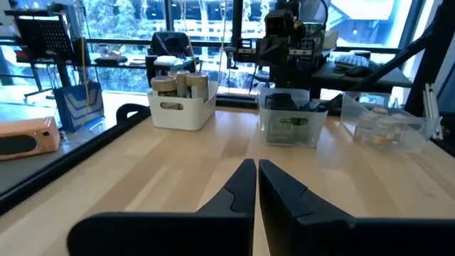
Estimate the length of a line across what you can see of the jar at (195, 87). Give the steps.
True size ≈ 5.0 cm
Edges: (188, 87), (207, 87)
Size in the image = 207 - 188 = 19 px
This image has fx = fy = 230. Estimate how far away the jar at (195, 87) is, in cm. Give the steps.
Distance = focal length × true size / size in the image = 230 × 5.0 / 19 = 60.5 cm
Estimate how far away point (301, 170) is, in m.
0.406
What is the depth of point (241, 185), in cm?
7.6
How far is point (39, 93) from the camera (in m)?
3.185
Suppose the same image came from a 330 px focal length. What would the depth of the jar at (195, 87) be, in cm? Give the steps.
Distance = focal length × true size / size in the image = 330 × 5.0 / 19 = 86.8 cm
